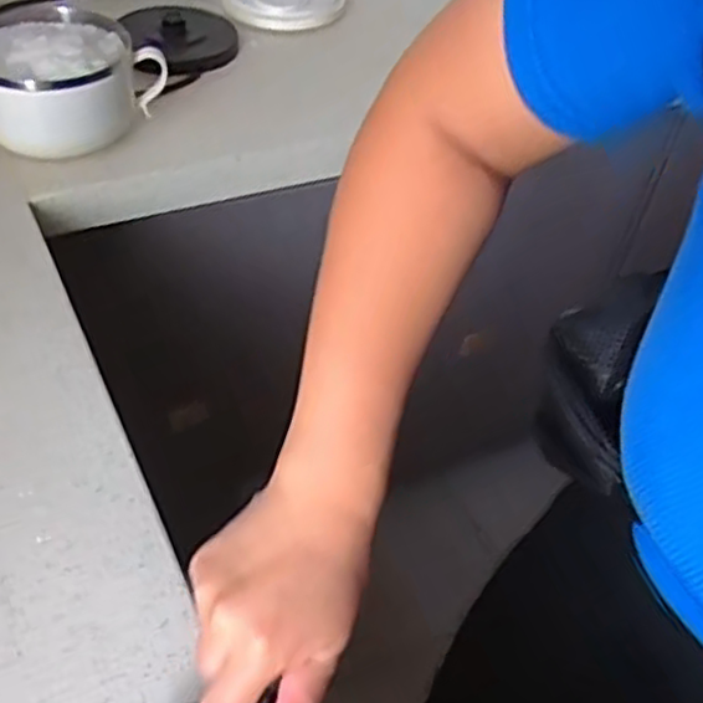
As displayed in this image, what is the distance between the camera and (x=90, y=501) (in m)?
0.499

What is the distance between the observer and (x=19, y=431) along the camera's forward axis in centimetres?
53.4

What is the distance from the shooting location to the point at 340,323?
400 millimetres

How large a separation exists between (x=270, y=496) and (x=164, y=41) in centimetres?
67.4

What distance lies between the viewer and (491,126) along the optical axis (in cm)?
38.4

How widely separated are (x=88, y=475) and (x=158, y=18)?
62.5 cm

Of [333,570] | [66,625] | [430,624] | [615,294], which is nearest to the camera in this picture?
[333,570]

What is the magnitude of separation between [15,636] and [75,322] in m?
0.244

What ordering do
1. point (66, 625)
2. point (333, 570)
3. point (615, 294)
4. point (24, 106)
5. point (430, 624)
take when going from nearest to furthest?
point (333, 570) < point (66, 625) < point (615, 294) < point (24, 106) < point (430, 624)

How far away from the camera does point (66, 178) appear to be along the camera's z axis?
741 millimetres

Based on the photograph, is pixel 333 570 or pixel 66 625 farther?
pixel 66 625

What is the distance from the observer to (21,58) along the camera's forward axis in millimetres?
707

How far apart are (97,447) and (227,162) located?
35.8 cm

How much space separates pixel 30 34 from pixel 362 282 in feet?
1.699

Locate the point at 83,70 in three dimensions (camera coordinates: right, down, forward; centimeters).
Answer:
(-22.9, -24.0, 72.2)

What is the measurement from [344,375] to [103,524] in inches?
7.64

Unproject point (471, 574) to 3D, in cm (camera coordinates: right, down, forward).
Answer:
(15.4, 28.8, 108.0)

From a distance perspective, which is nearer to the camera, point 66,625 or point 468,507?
point 66,625

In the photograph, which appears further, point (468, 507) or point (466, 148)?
point (468, 507)

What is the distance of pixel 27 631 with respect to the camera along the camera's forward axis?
43.6cm

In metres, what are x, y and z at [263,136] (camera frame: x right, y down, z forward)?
(-0.086, -0.208, 0.827)

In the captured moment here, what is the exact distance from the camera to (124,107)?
0.771 meters

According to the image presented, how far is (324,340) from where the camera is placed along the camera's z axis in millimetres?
404
